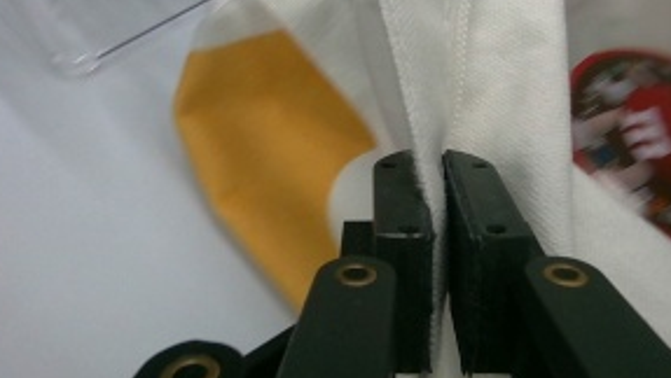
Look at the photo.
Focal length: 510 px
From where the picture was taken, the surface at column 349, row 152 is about 0.189 m away.
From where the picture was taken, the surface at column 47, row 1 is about 0.222 m away.
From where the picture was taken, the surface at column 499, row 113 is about 0.107 m away.
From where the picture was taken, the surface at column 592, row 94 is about 0.126 m away.
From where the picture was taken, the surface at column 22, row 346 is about 0.161 m away.
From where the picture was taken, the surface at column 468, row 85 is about 0.112 m away.
